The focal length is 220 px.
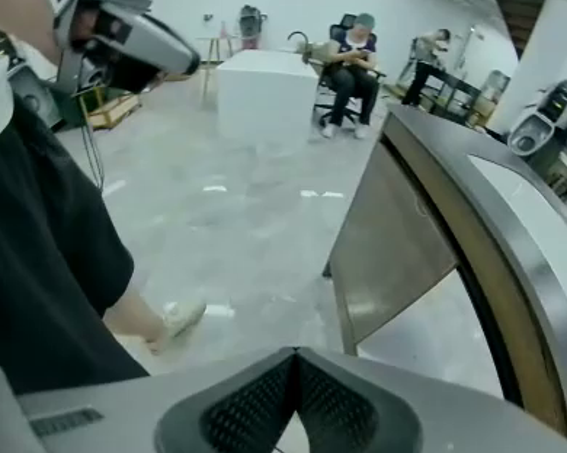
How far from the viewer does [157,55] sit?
15.6 centimetres

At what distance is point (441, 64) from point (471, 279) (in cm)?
424.3

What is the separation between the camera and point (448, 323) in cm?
86.1

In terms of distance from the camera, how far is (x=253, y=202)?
1318 millimetres

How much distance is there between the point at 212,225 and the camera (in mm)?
1164

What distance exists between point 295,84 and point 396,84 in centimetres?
339.8

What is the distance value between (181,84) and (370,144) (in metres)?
3.012

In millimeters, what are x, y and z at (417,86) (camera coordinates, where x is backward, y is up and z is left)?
(-2975, 2374, -2175)

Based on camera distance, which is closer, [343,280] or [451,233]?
[451,233]

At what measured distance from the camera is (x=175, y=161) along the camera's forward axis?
1540 millimetres

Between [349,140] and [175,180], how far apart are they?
163.7cm

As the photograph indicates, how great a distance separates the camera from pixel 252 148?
1751 mm

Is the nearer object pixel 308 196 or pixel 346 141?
pixel 308 196

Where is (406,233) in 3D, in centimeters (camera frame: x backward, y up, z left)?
(-40.2, -1.1, -24.5)

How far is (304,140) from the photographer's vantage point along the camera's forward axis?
1827mm

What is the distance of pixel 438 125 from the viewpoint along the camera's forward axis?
43.3cm

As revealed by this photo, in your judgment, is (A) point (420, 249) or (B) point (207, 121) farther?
(B) point (207, 121)

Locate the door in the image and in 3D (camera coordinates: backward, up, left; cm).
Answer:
[393,241], at (-44.8, -3.1, -24.0)
